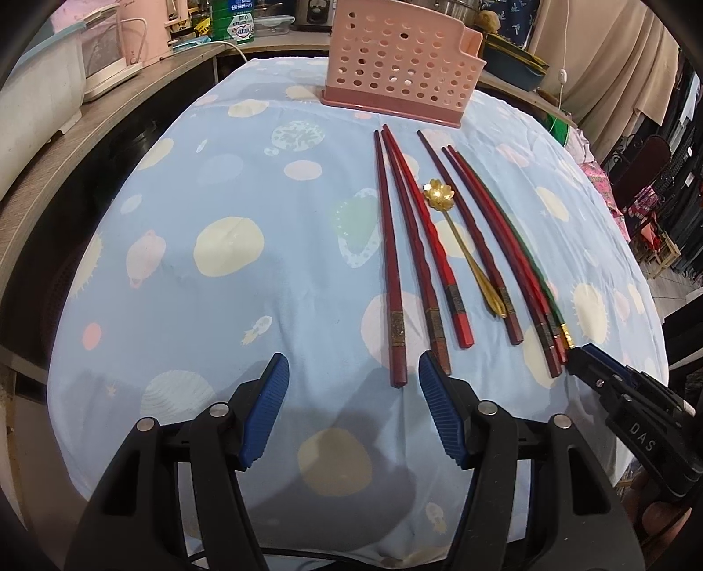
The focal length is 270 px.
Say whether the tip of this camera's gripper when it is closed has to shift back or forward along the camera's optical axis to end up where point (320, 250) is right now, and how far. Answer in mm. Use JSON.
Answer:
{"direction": "forward", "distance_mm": 31}

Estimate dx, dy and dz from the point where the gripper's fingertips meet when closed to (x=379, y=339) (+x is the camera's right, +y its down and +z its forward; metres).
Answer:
(0.015, -0.006, 0.009)

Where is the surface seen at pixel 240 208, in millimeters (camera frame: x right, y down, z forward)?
(-77, -53, 170)

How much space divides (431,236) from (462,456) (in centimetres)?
14.4

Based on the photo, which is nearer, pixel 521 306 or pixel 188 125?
pixel 521 306

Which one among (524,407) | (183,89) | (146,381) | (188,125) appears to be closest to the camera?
(146,381)

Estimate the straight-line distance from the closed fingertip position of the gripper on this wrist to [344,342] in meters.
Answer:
0.008

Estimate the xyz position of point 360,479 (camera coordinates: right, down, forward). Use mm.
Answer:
(4, 90, 101)

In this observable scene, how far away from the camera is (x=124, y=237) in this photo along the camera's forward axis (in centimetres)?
14.6

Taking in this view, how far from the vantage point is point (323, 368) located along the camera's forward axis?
5.02 inches

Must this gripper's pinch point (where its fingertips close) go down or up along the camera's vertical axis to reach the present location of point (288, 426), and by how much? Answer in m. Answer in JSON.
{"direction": "down", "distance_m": 0.031}

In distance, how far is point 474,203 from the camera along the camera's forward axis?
209mm

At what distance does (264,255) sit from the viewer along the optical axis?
154mm

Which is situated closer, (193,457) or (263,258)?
(193,457)

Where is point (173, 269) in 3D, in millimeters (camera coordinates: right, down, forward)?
(-111, -10, 141)

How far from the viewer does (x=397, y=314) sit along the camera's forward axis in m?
0.146

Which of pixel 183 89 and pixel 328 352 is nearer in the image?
pixel 328 352

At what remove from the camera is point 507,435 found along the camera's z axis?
0.060 meters

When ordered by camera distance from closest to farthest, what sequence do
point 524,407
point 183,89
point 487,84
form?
point 524,407
point 183,89
point 487,84

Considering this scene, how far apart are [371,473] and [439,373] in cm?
5.9

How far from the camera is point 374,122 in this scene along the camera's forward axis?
0.837 ft

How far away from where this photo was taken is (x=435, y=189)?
19.7cm

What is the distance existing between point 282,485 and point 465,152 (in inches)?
12.65

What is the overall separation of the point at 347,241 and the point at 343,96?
20.9 cm

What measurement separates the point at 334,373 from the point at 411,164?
0.619 ft

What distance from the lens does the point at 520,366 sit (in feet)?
0.460

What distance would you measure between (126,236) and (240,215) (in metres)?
0.096
